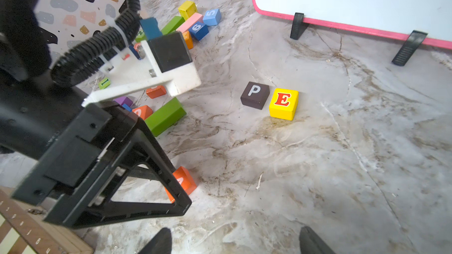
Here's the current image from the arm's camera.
Question: Starting at the blue cube at (212, 17) in the picture, would you move down or up to reach the yellow cube at (283, 104)?
a) down
b) up
Answer: a

Question: Does the gripper lie to the right of the block at (255, 95) in the frame?
a) Yes
b) No
Answer: b

Question: Compared with the blue cube at (212, 17), is the yellow cube at (283, 104) on the right or the left in the picture?
a) left
b) right
Answer: b

